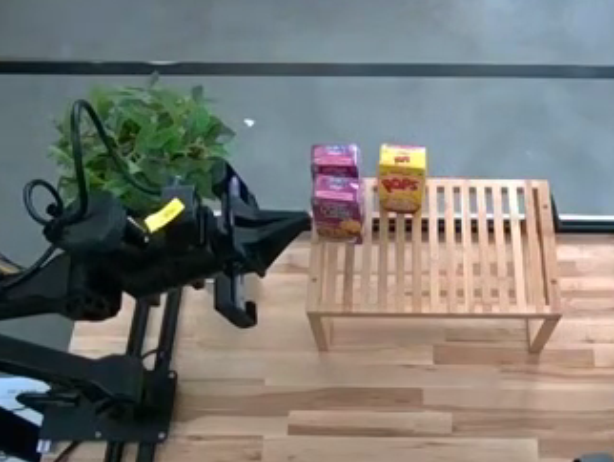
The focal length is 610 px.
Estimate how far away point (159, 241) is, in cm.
62.1
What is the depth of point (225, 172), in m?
0.631
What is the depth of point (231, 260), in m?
0.598
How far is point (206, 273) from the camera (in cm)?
62.2
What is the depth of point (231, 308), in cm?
56.5
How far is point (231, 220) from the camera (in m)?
0.630
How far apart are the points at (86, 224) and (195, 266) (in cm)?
10.5
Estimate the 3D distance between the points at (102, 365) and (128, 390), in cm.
5.2
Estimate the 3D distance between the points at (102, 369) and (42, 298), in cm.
28.2
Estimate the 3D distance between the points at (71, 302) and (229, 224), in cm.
18.4
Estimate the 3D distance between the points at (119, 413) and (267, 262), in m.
0.470
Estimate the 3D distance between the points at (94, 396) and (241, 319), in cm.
44.0
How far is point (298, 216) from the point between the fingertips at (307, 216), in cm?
1.0
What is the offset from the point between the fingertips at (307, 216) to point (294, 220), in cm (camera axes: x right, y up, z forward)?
-1.2, -0.5, -0.6
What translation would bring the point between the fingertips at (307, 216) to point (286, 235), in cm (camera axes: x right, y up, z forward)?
-2.2, -1.9, 0.2
